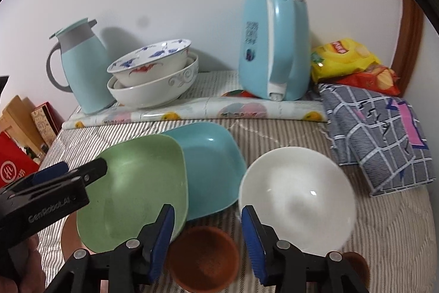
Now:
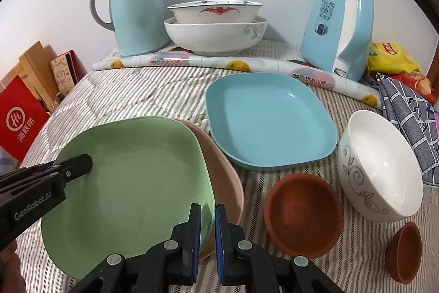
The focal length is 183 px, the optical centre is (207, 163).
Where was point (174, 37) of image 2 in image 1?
[116, 98]
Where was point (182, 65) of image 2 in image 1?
[128, 123]
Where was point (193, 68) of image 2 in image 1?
[136, 124]
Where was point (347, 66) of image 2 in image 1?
[281, 87]
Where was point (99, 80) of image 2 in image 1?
[69, 140]
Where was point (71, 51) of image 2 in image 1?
[47, 103]
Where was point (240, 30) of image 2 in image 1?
[165, 84]
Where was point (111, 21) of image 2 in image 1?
[68, 84]
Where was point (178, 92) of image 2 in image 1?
hidden
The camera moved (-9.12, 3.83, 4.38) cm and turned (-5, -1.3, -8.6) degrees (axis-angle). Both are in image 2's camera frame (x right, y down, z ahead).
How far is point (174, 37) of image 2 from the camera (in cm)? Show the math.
Match in image 1: (116, 98)
Lens distortion: too large to triangulate
Depth ≈ 25.4 cm
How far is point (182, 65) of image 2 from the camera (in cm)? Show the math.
Match in image 1: (128, 123)
Lens distortion: too large to triangulate
Depth ≈ 28.3 cm
